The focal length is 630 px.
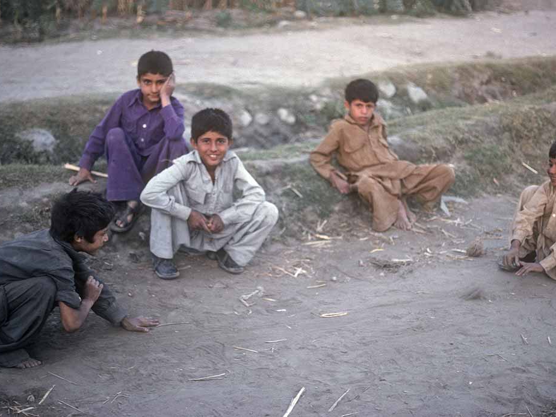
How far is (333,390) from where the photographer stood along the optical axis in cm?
320

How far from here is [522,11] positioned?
12899mm

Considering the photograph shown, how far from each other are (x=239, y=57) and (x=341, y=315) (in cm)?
555

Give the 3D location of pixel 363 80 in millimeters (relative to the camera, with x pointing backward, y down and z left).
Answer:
(-5592, -1126, -756)

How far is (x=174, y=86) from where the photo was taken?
4.97m

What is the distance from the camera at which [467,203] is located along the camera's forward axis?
20.2 ft

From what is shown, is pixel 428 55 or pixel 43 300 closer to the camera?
pixel 43 300

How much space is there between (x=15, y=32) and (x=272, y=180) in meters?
5.95

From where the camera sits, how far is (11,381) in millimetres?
3138

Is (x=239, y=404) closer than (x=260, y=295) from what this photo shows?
Yes

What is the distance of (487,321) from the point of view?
3.90m

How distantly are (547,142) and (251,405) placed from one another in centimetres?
558

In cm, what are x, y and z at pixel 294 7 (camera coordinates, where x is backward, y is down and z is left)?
(-1141, -363, -30)

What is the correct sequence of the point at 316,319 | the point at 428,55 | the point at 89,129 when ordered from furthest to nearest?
the point at 428,55 > the point at 89,129 > the point at 316,319

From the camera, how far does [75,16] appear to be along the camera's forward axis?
10.1 metres

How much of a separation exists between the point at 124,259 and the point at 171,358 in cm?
141

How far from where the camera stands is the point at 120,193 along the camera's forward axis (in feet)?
15.5

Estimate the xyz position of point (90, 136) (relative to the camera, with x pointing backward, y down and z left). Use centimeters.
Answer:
(-486, -55, 145)

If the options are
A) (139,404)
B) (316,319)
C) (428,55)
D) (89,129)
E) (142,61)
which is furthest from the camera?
(428,55)

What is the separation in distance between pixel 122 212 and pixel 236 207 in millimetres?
914

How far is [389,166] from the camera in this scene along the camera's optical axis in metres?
5.73

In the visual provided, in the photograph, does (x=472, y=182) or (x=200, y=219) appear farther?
(x=472, y=182)

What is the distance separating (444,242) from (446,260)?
39cm
